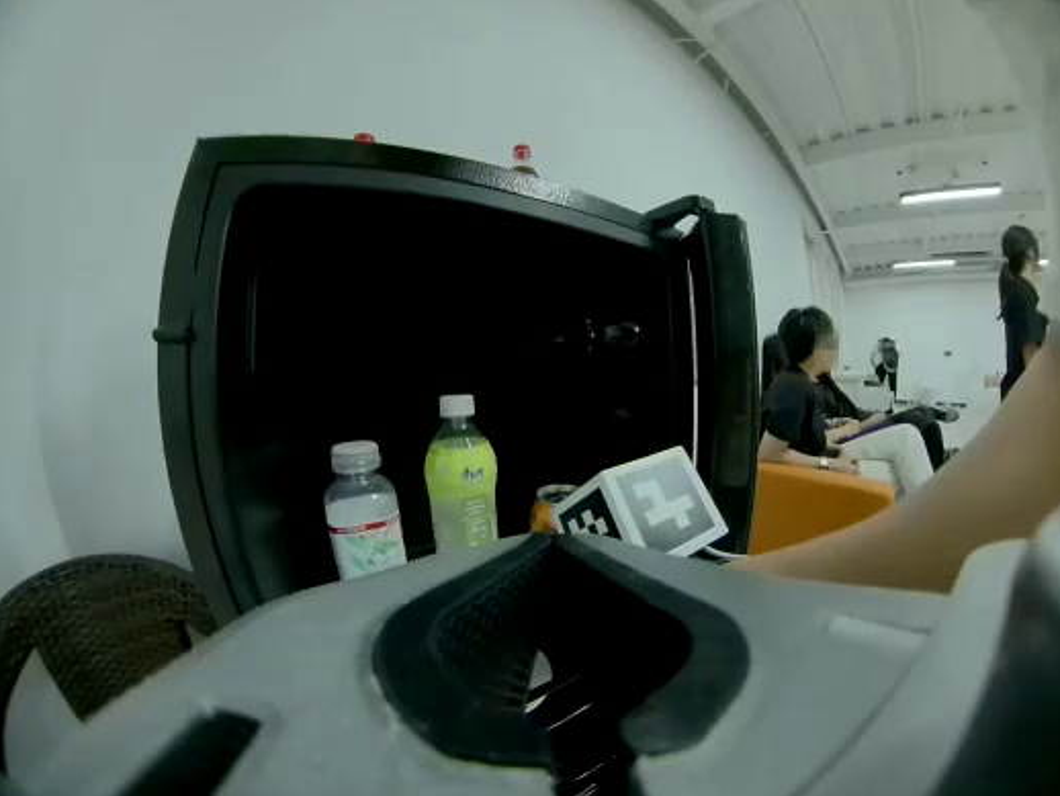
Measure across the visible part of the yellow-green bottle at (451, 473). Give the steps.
Physical span ≈ 6.1 cm
Opposite edges: (426, 473), (496, 473)
Apparent span = 496 − 426 = 70 px
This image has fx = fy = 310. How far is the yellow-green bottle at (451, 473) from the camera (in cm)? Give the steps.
Depth = focal length × physical span ÷ apparent span = 310 × 6.1 ÷ 70 = 27.0 cm
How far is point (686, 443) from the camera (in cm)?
27.5
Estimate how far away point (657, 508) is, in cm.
16.8
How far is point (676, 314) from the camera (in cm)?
27.0
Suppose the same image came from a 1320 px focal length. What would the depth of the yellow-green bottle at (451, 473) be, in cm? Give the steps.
Depth = focal length × physical span ÷ apparent span = 1320 × 6.1 ÷ 70 = 115.0 cm
